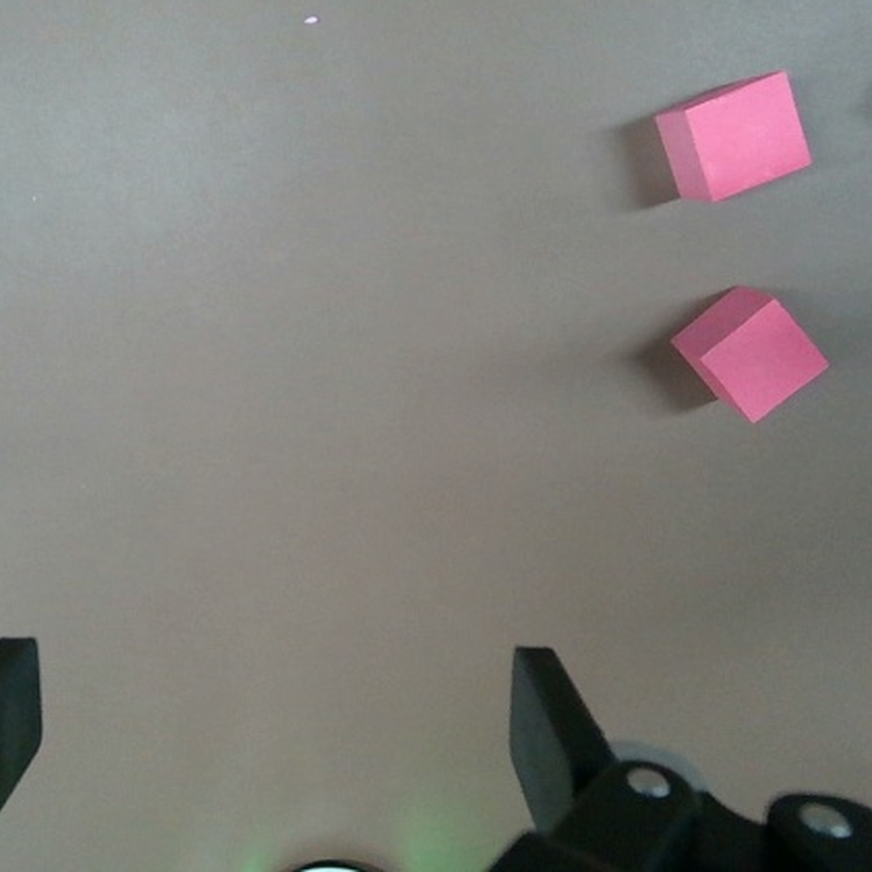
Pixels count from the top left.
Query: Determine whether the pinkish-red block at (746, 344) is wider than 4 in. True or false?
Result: False
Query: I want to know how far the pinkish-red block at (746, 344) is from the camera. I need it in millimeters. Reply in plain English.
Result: The range from the camera to the pinkish-red block at (746, 344) is 513 mm.
